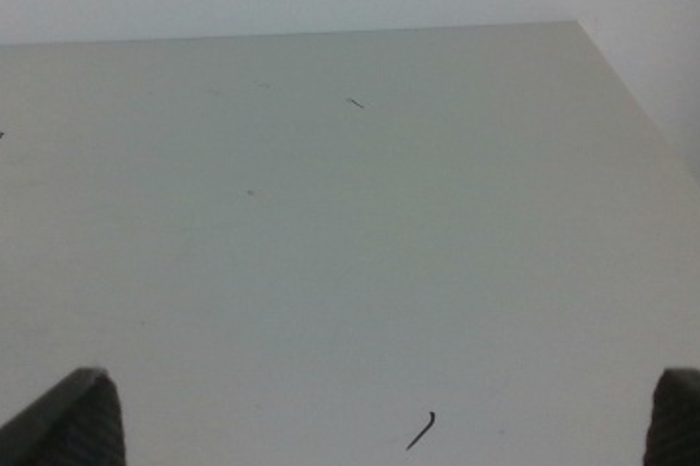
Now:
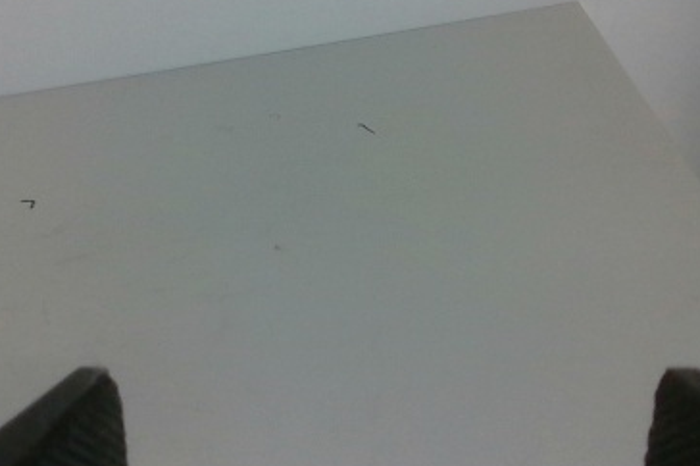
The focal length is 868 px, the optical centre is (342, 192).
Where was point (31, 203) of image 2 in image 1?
[0, 134]
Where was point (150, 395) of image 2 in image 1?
[94, 305]
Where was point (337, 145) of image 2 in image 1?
[324, 114]
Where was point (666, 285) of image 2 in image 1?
[652, 256]
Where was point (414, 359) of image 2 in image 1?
[381, 297]
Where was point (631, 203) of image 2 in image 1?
[621, 185]
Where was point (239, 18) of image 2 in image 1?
out of view
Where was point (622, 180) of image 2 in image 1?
[612, 165]
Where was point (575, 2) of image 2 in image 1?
[576, 24]
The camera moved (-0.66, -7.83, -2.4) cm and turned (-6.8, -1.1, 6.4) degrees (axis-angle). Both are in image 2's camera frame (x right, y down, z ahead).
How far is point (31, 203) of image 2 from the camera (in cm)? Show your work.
In image 1: (0, 134)
Lens distortion: small
With the camera's turn undone = (0, 134) rotated by (6.8, 1.1, -6.4) degrees = (5, 68)
Disparity in y = 68 - 203 = -135 px
Pixels from centre = 68 - 192 = -124 px
Depth = (focal length × move down - pixels from centre × move ahead) / disparity = (868 × (-7.83) - (-124) × (-2.4)) / (-135) = (-6796.44 - 297.6) / (-135) = -7094.04 / (-135) = 52.5 cm
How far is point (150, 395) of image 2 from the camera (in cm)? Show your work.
In image 1: (94, 305)
Lens distortion: small
With the camera's turn undone = (94, 305) rotated by (6.8, 1.1, -6.4) degrees = (123, 227)
Disparity in y = 227 - 395 = -168 px
Pixels from centre = 227 - 192 = 35 px
Depth = (focal length × move down - pixels from centre × move ahead) / disparity = (868 × (-7.83) - 35 × (-2.4)) / (-168) = (-6796.44 - (-84)) / (-168) = -6712.44 / (-168) = 40.0 cm
